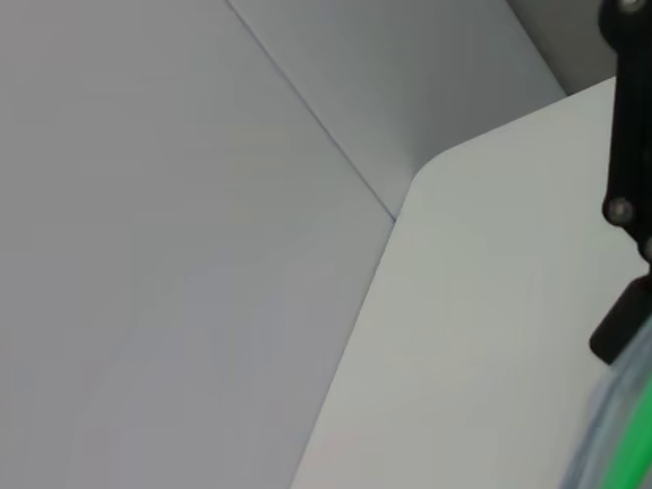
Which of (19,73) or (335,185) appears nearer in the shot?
(19,73)

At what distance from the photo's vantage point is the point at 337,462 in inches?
20.44

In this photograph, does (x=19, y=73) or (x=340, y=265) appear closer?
(x=19, y=73)

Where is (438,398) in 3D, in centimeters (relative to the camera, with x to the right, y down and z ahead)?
(5.7, 7.9, 50.5)

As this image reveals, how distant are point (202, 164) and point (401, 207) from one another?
20.2 cm

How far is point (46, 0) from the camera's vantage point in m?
0.484

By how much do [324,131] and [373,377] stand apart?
0.182m

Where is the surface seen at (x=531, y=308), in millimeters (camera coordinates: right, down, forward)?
(106, 33, 509)

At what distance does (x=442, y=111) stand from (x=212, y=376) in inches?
14.68

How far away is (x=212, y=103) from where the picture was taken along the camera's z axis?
0.567 metres

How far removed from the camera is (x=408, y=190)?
2.354 ft

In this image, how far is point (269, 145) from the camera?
1.969ft

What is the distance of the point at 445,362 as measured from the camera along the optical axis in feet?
1.720

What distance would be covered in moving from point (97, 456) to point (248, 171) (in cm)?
20.6

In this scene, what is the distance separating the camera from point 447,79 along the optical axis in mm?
819

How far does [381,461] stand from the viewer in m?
0.496

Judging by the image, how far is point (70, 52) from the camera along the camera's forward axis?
48.8cm

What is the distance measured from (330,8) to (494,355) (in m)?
0.316

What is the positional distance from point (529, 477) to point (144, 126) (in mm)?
264

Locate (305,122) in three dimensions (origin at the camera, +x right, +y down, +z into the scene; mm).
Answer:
(-14, -82, 638)

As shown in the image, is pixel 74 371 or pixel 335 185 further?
pixel 335 185
